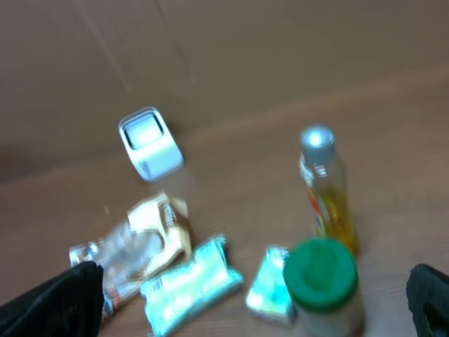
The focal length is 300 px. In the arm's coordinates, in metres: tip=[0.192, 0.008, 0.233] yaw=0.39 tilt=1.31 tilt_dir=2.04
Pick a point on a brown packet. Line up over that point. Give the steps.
Brown packet: pixel (139, 248)
Spot straight below the gripper: below the image
Offset right in the image ≈ -0.239 m
Offset up in the image ≈ 0.195 m
Image right, in the arm's axes = (cos(yaw), sin(yaw)) = (cos(0.39), sin(0.39)) = (0.925, 0.380)
Image up, in the arm's axes = (-sin(yaw), cos(yaw)) = (-0.380, 0.925)
Move = offset right * image right + offset up * image up = -0.239 * (0.925, 0.380) + 0.195 * (-0.380, 0.925) = (-0.295, 0.090) m
Target = tip + move = (0.192, 0.008) + (-0.295, 0.090) = (-0.103, 0.098) m
Distance to move = sqrt((-0.295)^2 + 0.090^2) = 0.308 m
Lined up already (within 0.02 m)? 0.308 >= 0.02, so no
